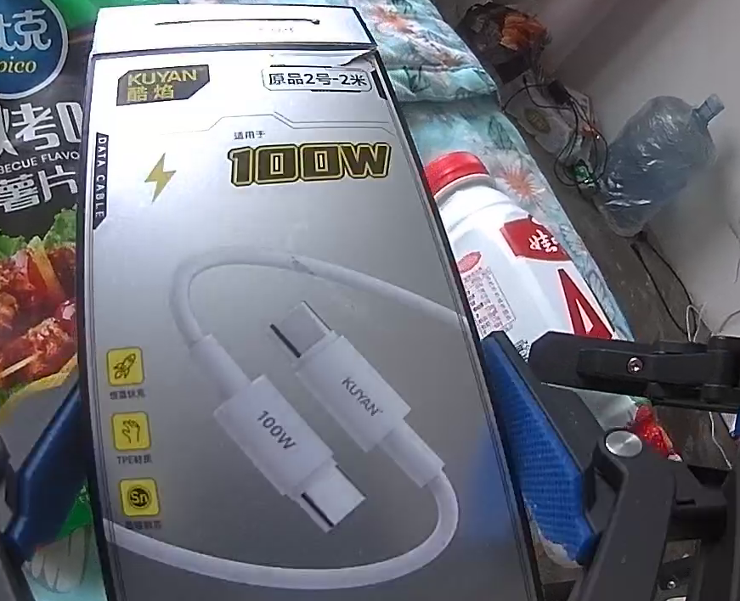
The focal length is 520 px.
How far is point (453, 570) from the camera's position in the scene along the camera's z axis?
0.087 m

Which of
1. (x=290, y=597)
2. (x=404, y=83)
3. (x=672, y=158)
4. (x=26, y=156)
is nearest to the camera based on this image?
(x=290, y=597)

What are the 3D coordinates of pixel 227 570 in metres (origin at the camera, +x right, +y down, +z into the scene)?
(-0.022, 0.047, 0.079)

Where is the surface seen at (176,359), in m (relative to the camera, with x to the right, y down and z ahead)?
(-0.035, 0.012, 0.090)

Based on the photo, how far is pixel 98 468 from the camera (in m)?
0.082

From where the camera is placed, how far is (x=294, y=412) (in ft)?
0.302

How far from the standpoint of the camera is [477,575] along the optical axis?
0.088 meters

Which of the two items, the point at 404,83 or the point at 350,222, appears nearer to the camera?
the point at 350,222

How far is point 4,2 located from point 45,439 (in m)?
0.157

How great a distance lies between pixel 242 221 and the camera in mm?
101

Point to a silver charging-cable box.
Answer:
(301, 345)

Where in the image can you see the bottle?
(513, 252)

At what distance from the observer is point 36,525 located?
6.6 centimetres

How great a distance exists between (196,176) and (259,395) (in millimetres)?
47

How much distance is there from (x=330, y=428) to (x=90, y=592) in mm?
105

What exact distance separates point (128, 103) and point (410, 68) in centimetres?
24.0

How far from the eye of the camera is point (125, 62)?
107 mm

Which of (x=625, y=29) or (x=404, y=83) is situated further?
(x=625, y=29)

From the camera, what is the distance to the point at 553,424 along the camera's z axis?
8.8 cm
